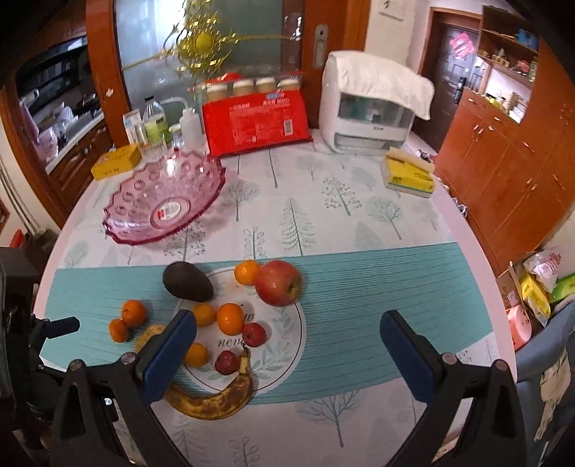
The distance between the lens and point (321, 147) is 23.3in.
Point (425, 156) is farther from the camera than point (380, 238) by 63.1in.
Looking through the camera, point (418, 216) is about 17.6in away.
Point (289, 290) has a depth from the camera of 11.3in.
In this image, the depth of point (294, 71) is roughly 21.1in.
In this image, the depth of point (321, 126) is roughly 23.5in.
